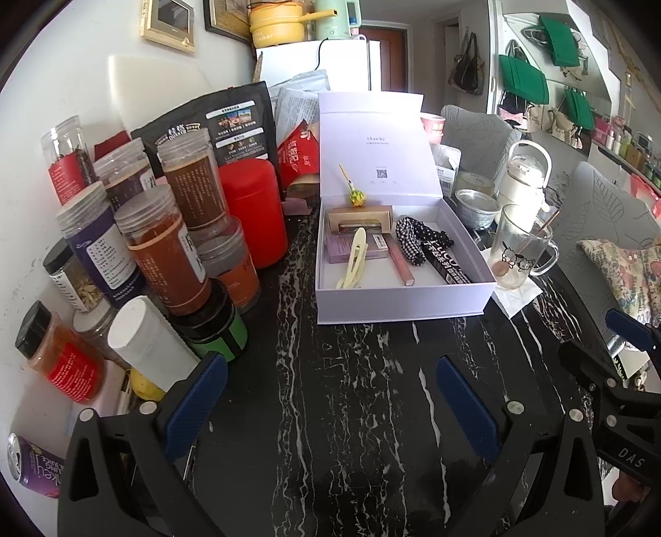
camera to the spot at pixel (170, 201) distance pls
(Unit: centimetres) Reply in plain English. Around 17.0cm.
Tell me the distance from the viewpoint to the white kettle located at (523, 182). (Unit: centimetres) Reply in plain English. The depth is 34.0cm.
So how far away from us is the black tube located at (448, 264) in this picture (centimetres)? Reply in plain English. The camera is 33.3cm from the black tube located at (448, 264).
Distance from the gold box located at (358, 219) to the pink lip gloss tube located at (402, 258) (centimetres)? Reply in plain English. Around 9.2cm, point to point.
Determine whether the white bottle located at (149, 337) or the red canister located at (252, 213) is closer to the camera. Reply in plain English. Going with the white bottle.
